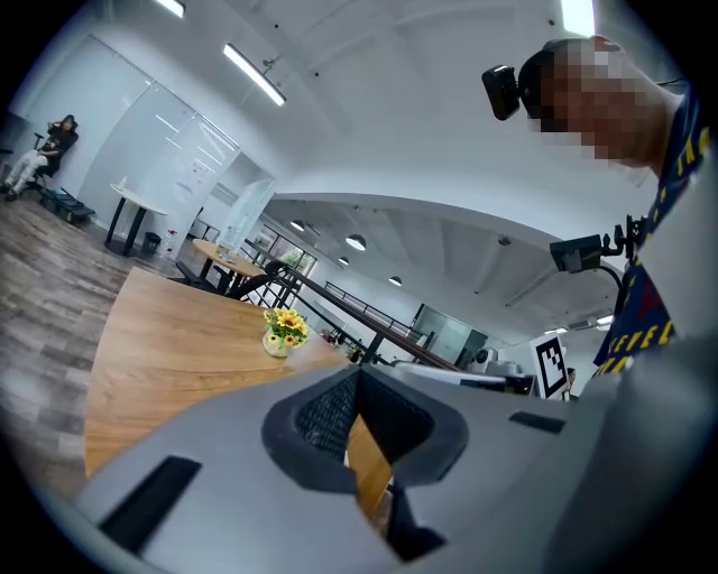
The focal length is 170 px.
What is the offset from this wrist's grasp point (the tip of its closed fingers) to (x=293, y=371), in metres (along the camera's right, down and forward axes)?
(-0.240, 0.256, 0.429)

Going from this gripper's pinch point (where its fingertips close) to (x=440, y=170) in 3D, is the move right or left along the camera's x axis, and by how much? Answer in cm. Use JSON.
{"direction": "right", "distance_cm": 85.2}

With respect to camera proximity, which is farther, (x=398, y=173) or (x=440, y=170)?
(x=398, y=173)

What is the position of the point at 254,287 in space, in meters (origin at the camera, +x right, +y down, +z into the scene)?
(-0.737, 0.023, 1.081)

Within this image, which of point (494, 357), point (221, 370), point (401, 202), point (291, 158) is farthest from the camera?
point (291, 158)

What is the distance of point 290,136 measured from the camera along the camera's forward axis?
2.695 meters

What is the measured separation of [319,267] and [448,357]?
5.643 m

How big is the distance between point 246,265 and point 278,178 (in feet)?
7.775

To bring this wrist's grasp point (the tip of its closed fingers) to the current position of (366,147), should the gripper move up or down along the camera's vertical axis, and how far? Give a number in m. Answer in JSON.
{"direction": "up", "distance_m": 2.200}

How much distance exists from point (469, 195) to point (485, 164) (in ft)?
1.774

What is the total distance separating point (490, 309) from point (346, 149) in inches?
229.64

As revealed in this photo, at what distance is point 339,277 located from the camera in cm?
644.7

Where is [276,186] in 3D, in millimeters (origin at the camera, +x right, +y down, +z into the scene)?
(-1720, -2043, 3048)

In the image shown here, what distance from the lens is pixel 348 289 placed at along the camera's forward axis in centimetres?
625.3

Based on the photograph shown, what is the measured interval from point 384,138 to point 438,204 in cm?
168.7

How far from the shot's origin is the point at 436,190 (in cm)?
144.0

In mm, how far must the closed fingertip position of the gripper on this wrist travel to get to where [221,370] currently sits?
470

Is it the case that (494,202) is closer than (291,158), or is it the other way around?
(494,202)

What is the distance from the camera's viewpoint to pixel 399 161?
5.897 ft

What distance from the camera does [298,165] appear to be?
3096 mm

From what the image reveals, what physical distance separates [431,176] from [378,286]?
4563 millimetres

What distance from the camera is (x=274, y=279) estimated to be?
1.244 metres

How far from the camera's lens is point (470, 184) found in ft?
4.286

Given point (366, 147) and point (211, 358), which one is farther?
point (366, 147)

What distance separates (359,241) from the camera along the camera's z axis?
3916 millimetres

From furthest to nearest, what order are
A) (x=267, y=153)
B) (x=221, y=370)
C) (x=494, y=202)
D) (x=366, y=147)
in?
1. (x=267, y=153)
2. (x=366, y=147)
3. (x=494, y=202)
4. (x=221, y=370)

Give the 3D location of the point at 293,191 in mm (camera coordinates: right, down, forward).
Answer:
(-1191, -1695, 2738)
